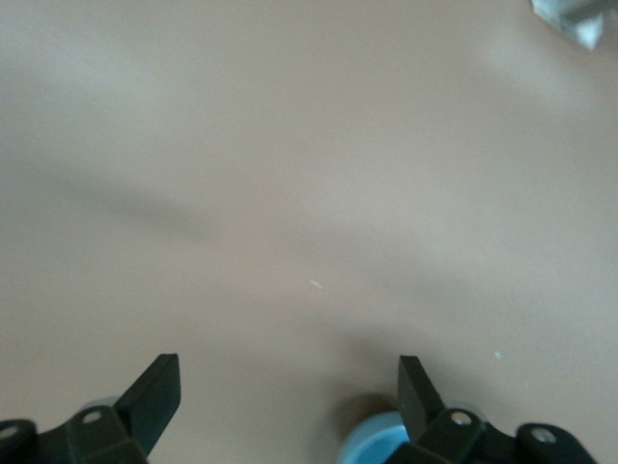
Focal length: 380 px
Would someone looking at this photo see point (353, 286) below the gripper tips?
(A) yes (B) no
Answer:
(B) no
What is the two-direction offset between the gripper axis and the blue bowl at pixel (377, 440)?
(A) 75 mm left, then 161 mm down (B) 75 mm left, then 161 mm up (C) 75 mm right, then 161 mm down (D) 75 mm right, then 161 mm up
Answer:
(C) 75 mm right, then 161 mm down
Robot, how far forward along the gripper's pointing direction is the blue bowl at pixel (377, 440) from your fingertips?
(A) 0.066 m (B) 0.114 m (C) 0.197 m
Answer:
(C) 0.197 m
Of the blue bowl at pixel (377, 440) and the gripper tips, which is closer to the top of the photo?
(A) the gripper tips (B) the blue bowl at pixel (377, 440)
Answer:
(A) the gripper tips
